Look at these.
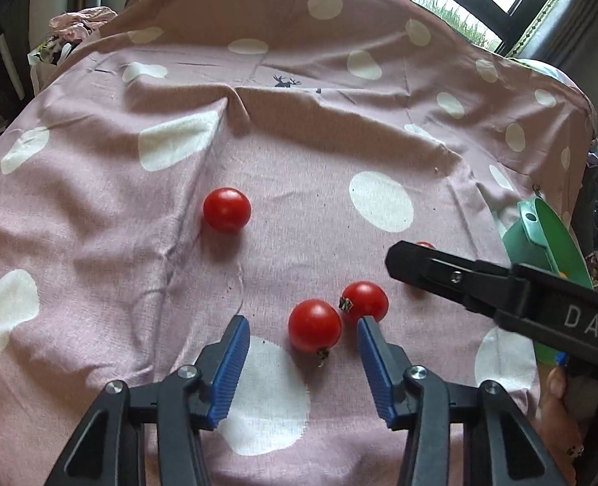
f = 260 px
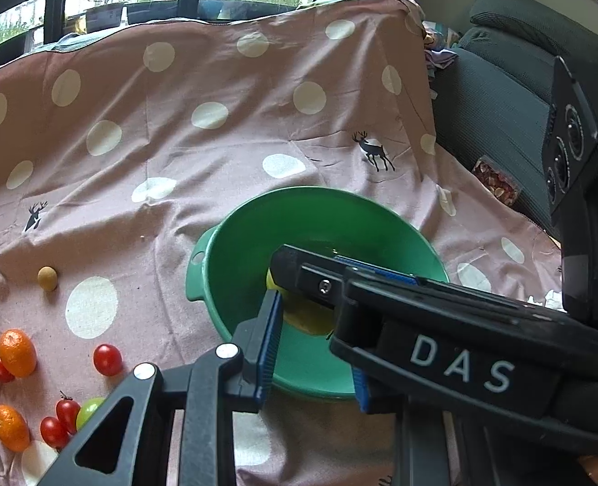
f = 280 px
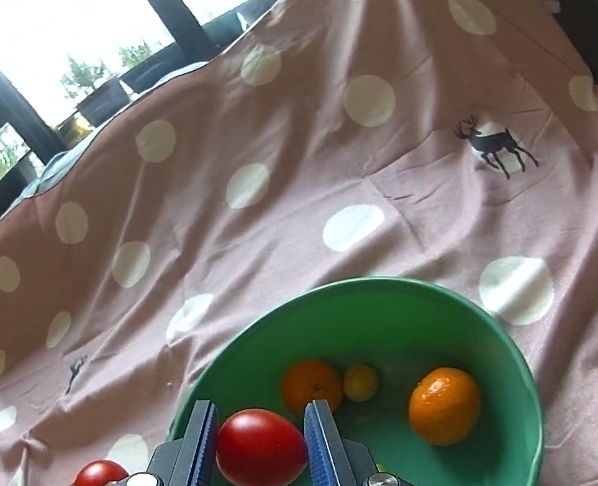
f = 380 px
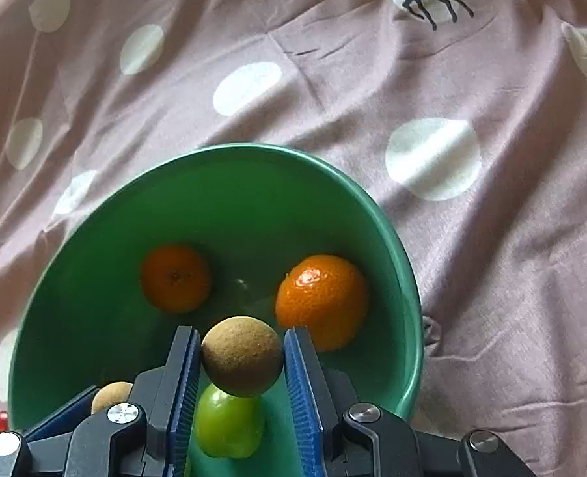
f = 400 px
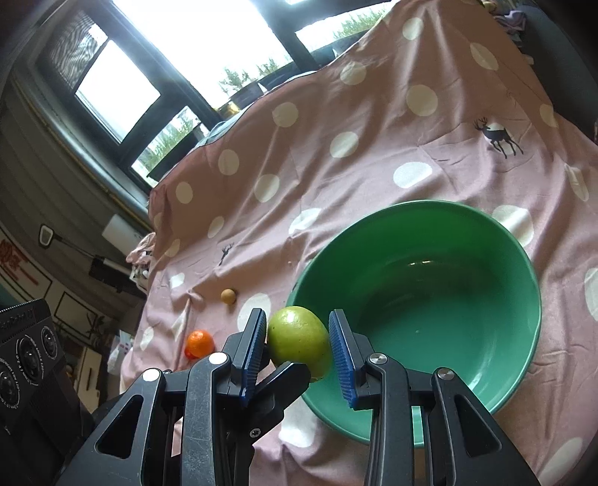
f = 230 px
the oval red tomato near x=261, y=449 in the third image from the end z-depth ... 10 centimeters
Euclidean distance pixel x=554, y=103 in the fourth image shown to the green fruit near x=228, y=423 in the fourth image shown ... 28 centimeters
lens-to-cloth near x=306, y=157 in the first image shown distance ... 23 centimeters
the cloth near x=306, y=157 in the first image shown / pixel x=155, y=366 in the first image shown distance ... 20 centimeters
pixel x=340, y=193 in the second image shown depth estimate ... 28 centimeters
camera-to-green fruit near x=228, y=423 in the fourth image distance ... 17 centimeters
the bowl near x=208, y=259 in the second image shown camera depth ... 20 centimeters
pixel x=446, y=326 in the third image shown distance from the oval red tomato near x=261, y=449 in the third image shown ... 14 centimeters
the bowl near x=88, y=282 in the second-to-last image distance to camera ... 22 centimeters
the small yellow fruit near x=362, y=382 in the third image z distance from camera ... 24 centimeters
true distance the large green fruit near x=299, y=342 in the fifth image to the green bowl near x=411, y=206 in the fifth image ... 17 centimeters
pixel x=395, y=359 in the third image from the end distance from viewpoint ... 25 centimeters
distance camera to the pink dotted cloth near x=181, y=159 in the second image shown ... 39 centimeters
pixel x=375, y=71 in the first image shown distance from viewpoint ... 36 centimeters
